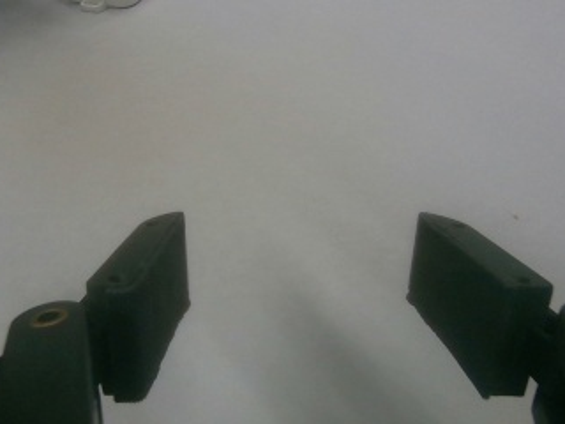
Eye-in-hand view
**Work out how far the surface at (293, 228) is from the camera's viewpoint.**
0.182 metres

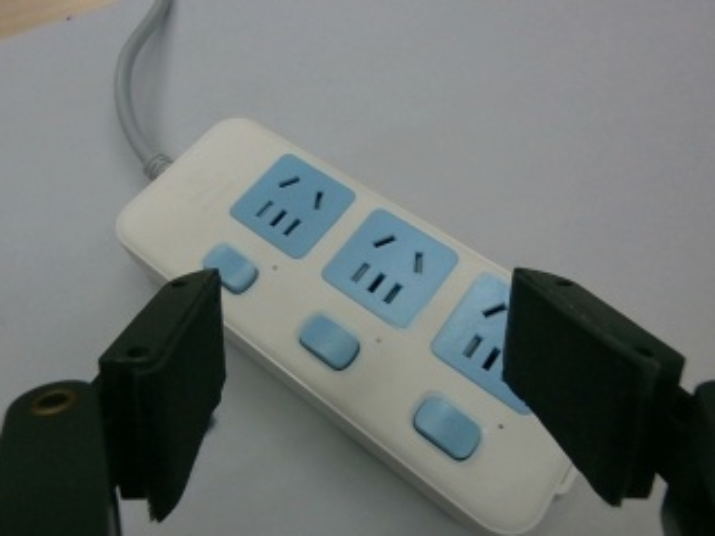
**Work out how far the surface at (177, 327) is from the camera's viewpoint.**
0.076 metres

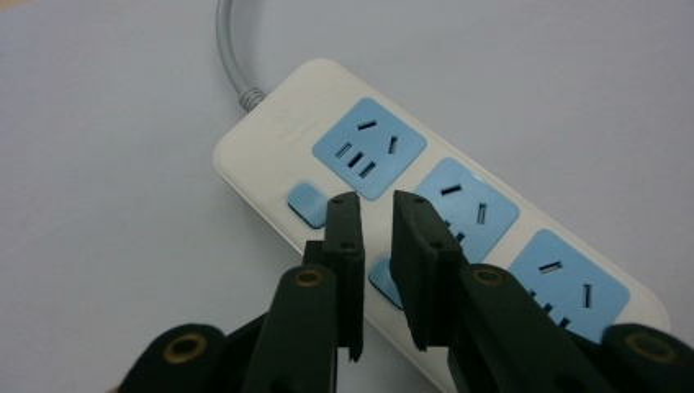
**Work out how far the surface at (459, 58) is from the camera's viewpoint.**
0.187 metres

